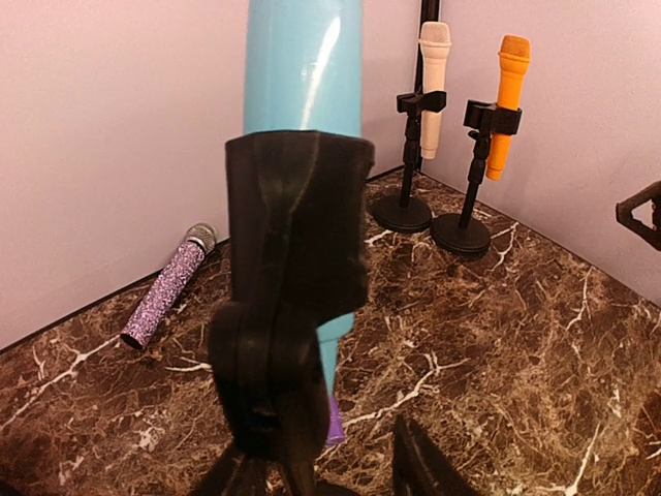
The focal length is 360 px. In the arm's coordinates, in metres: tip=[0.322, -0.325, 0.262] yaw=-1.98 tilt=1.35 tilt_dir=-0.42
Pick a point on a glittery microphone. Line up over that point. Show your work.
Glittery microphone: pixel (140, 328)
Spot straight below the gripper: below the image
Gap right in the image: about -0.225 m
Gap up in the image: about 0.212 m
Image right, in the arm's axes = (cos(yaw), sin(yaw)) = (cos(-1.98), sin(-1.98)) = (-0.398, -0.917)
Image up, in the arm's axes = (-sin(yaw), cos(yaw)) = (0.917, -0.398)
Move = gap right * image right + gap up * image up = -0.225 * (-0.398, -0.917) + 0.212 * (0.917, -0.398) = (0.284, 0.122) m
New position = tip + move = (0.322, -0.325) + (0.284, 0.122) = (0.606, -0.203) m
Length of the move = sqrt(0.284^2 + 0.122^2) = 0.309 m
Already lined up (within 0.02 m)? 0.309 >= 0.02, so no
